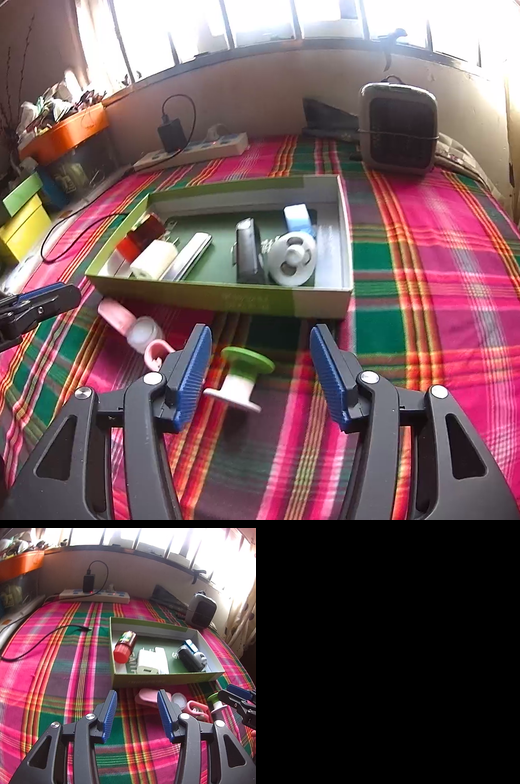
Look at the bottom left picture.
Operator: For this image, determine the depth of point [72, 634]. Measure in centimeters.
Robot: ~23.5 cm
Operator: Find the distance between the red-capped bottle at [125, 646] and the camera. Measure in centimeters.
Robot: ~19.5 cm
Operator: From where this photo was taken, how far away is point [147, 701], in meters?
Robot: ~0.145 m
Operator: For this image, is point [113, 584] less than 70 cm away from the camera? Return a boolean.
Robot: true
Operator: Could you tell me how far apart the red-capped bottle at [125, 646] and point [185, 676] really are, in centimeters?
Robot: ~11.0 cm
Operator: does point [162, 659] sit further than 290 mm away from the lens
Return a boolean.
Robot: false
